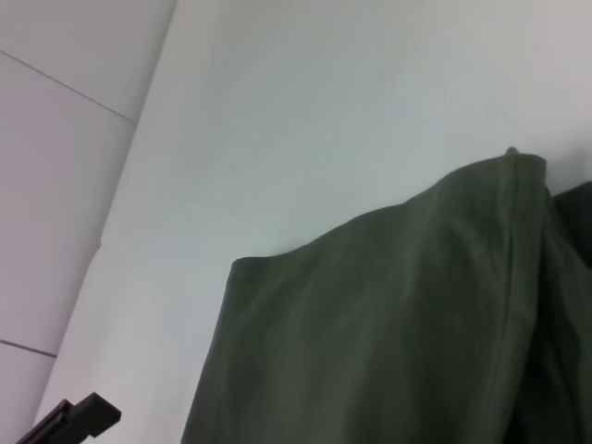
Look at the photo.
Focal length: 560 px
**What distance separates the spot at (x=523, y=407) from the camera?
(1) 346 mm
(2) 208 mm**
2

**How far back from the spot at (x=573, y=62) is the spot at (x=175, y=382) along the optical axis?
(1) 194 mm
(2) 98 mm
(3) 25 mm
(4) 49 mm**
1

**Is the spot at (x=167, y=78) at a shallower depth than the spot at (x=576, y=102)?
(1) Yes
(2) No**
2

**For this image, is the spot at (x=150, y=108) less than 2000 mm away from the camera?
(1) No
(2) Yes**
2

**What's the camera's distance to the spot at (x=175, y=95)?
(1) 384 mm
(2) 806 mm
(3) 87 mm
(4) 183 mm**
2

